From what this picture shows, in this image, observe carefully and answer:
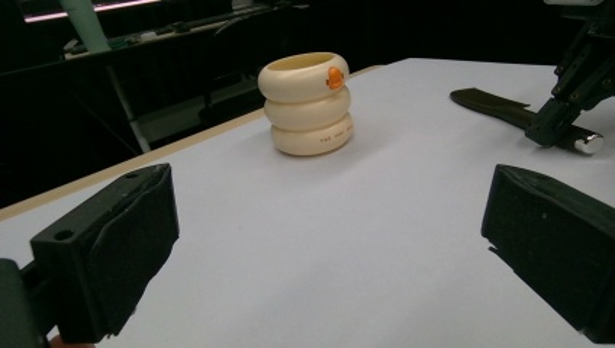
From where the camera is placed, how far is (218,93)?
1543 millimetres

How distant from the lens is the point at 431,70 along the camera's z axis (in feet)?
2.024

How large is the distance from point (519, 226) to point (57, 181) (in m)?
1.871

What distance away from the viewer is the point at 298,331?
178mm

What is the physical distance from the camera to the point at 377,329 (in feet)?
0.565

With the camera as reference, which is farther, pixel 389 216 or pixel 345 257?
pixel 389 216

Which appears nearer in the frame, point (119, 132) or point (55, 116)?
point (55, 116)

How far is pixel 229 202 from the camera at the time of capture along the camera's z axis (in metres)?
0.305

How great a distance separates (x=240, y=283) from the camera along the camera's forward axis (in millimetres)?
215

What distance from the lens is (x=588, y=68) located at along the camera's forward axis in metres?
0.274

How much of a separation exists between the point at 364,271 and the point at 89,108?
70.33 inches

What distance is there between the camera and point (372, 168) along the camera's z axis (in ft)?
1.060

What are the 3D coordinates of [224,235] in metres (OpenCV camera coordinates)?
(-0.069, 0.052, 0.262)

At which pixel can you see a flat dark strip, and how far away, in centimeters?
[492,105], 39.7 centimeters

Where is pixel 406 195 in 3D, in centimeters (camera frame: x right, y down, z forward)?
(8.9, 1.9, 27.6)

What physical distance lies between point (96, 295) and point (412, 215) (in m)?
0.230

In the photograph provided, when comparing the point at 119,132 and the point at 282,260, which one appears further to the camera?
the point at 119,132

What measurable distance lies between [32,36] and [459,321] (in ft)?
5.130
